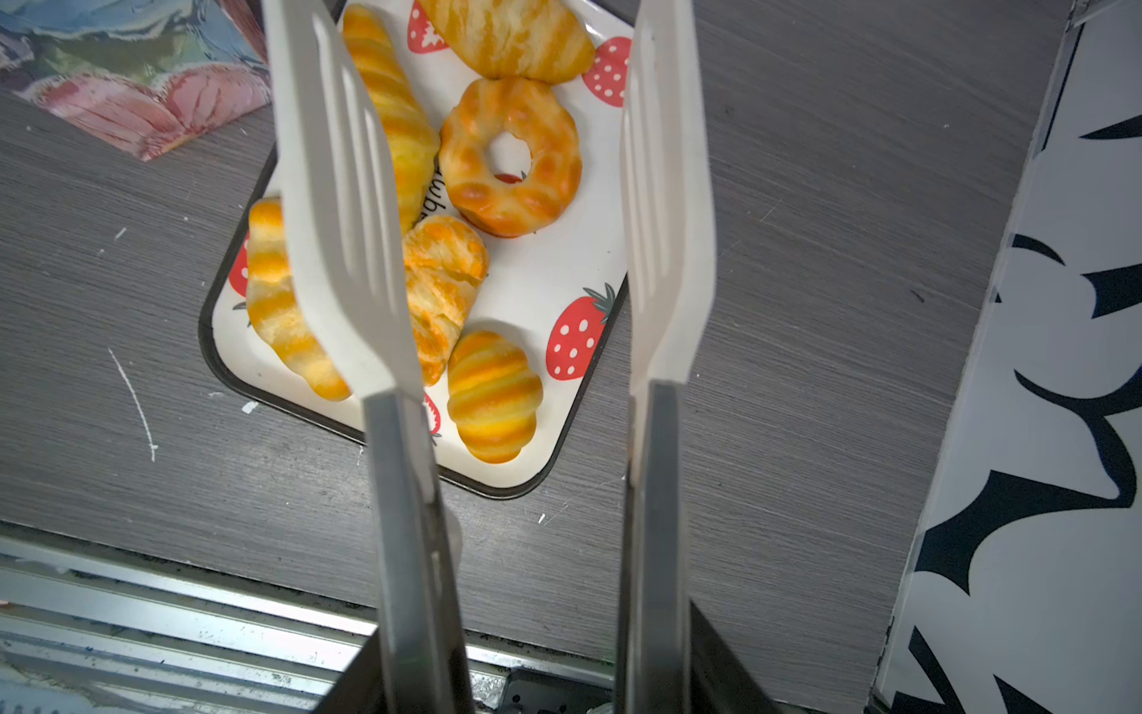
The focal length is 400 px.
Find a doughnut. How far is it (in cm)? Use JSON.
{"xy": [513, 105], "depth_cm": 28.6}
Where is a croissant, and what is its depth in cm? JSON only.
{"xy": [513, 38], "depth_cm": 27.2}
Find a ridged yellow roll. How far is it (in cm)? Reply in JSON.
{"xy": [414, 140], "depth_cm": 26.1}
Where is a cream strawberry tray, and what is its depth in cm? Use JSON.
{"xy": [553, 291], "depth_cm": 31.9}
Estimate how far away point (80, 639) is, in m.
0.285
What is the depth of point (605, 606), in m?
0.340
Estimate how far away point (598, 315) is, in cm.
32.0
